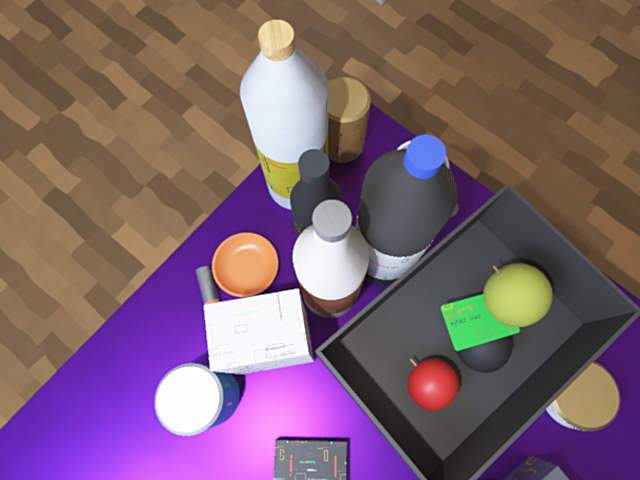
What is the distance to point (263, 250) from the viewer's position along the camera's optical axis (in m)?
0.669

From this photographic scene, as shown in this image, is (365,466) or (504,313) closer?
(504,313)

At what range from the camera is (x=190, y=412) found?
0.512 m

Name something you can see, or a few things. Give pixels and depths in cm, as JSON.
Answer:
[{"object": "bowl", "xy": [245, 264], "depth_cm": 66.7}]

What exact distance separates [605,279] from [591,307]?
7.3 centimetres

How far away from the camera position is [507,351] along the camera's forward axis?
57.3cm

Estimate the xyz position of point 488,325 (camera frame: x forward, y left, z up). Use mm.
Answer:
(572, -200, -102)

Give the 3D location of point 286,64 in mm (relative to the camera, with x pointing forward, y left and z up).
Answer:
(424, 29, 154)

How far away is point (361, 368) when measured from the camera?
24.63 inches

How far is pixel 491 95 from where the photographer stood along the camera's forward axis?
1471 millimetres

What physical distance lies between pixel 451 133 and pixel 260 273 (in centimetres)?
97.7

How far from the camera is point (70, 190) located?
140.3 cm

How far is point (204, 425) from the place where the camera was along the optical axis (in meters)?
0.508

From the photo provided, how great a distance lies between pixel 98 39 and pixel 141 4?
18.5cm

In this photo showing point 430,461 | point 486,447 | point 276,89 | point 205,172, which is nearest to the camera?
point 276,89

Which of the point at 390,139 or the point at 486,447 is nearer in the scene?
the point at 486,447

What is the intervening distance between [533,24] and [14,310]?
5.795 feet

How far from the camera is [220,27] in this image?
1.558 metres
